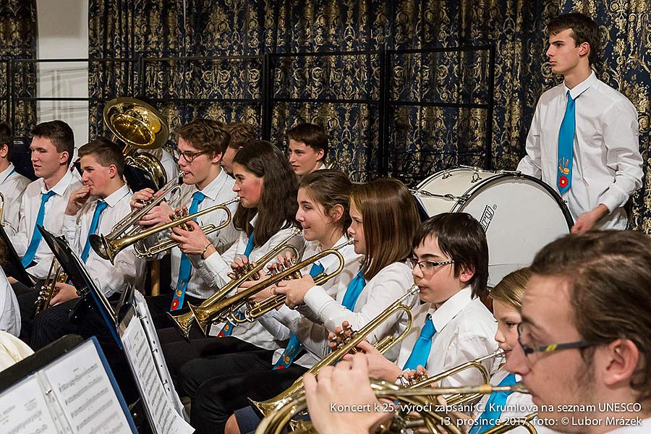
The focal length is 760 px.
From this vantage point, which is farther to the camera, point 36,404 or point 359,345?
point 359,345

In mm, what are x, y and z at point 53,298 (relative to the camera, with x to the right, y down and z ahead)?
(-1398, 419, 3932)

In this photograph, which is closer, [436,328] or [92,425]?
[92,425]

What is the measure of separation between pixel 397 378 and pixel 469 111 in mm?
4247

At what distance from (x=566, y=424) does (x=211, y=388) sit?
1915 mm

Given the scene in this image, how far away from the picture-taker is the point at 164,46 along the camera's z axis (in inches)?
320

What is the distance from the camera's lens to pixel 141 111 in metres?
5.68

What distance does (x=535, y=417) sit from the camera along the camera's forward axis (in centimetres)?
156

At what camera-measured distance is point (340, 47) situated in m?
7.12

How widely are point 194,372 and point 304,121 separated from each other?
4.42m

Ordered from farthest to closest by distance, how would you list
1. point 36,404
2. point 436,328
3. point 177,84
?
point 177,84 > point 436,328 > point 36,404

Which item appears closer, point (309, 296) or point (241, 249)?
point (309, 296)

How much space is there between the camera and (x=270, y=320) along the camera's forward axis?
3.19 meters

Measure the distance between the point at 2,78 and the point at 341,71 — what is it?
4.38 m

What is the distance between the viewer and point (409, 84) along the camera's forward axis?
6.55 meters

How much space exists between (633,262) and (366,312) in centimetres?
157

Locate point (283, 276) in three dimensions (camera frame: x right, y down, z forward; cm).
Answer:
(-16, 23, 291)

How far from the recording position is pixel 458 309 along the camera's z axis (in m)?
2.40

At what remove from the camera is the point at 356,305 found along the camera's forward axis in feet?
9.52

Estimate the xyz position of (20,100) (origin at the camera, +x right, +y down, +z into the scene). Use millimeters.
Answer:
(-3373, -1293, 8453)

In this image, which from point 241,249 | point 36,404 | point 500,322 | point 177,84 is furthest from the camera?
point 177,84

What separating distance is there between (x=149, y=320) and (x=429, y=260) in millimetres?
886

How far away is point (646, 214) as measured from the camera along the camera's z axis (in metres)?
4.22
